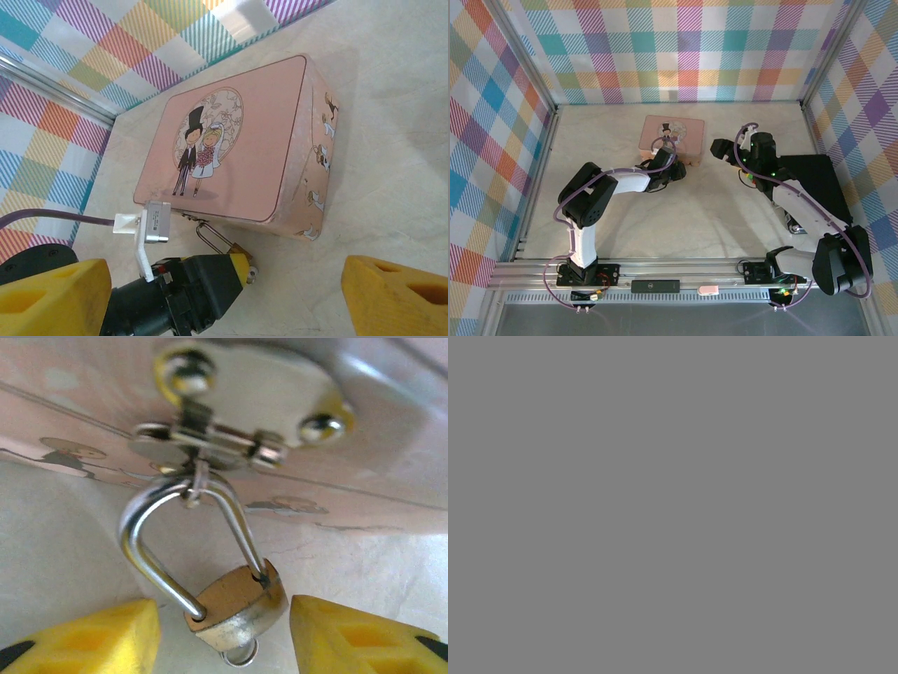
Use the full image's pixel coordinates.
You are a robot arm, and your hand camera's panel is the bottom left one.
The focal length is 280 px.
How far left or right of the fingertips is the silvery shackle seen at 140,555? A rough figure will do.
2 centimetres left
